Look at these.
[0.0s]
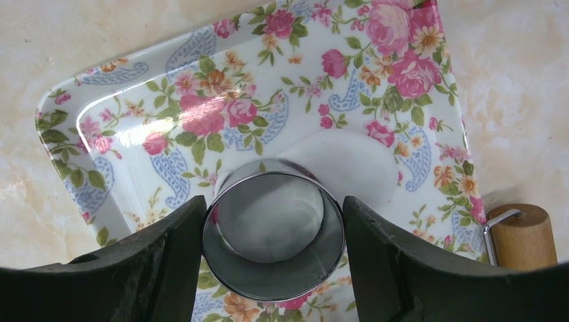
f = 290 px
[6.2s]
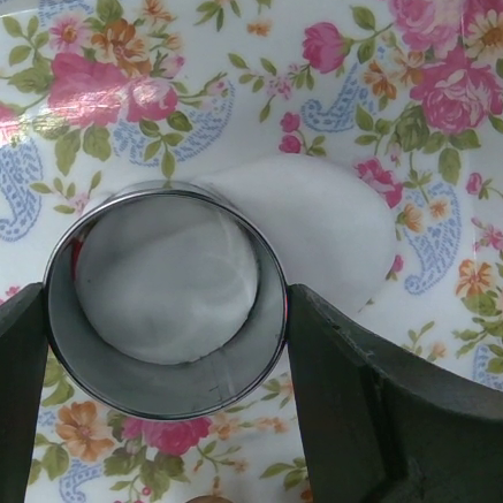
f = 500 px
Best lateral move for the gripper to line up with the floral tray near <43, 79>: left.
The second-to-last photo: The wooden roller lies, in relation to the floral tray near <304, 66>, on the right side of it in the image.
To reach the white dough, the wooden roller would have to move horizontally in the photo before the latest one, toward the left.
